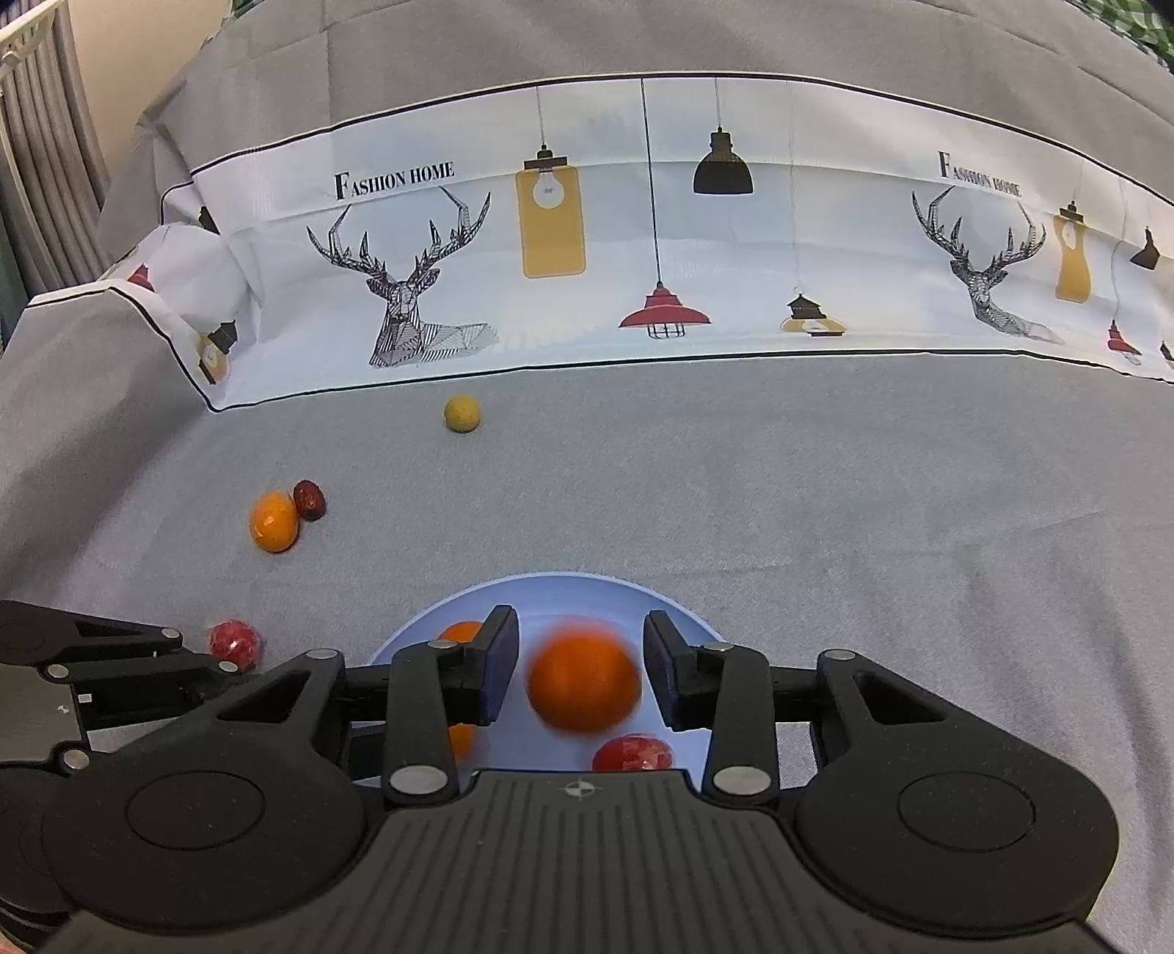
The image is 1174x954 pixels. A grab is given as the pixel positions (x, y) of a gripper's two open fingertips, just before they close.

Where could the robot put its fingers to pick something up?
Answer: [[247, 536], [315, 521]]

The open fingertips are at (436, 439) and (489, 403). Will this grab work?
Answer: Yes

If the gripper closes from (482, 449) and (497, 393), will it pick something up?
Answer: No

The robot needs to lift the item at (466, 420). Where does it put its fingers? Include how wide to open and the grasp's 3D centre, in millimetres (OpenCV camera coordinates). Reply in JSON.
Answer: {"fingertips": [[435, 432], [495, 411]], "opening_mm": 47, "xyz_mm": [-86, -52, 397]}

